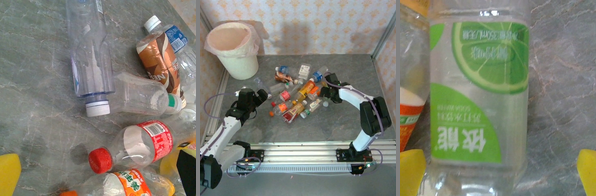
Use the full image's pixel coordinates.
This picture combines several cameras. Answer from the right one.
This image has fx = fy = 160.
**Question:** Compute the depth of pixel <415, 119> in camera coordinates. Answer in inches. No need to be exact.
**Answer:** Maybe 5 in.

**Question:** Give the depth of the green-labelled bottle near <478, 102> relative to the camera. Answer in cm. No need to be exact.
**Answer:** It's about 8 cm away.

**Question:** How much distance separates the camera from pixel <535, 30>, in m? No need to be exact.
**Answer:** Looks like 0.13 m.

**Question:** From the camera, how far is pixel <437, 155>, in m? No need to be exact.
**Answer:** I'd say 0.09 m.

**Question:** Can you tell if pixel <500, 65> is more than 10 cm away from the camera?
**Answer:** No.

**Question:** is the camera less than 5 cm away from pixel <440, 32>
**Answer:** No.

